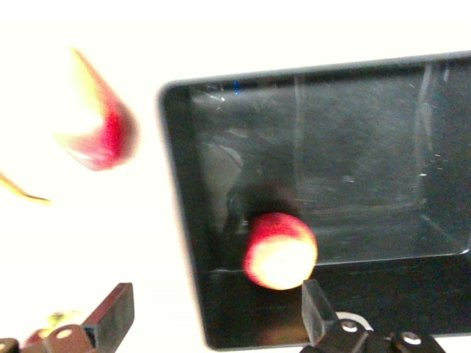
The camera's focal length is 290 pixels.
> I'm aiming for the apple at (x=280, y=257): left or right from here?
Right.
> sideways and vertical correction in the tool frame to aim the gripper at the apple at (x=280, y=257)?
Right: 51 mm, down: 21 mm.
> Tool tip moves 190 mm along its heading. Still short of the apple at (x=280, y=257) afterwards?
No.
